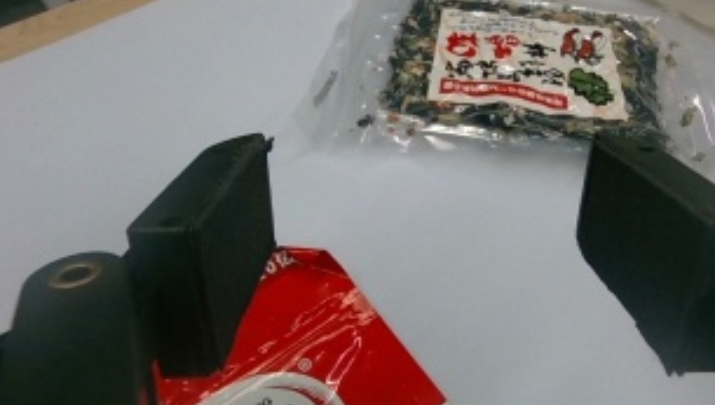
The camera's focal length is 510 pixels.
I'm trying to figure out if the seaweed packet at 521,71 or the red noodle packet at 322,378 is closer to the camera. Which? the red noodle packet
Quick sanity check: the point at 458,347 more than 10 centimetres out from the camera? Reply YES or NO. YES
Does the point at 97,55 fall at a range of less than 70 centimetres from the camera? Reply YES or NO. YES
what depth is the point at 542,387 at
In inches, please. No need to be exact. about 9 inches
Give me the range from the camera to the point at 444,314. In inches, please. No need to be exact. about 9 inches
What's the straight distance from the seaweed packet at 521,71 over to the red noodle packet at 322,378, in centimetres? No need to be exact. about 22 centimetres
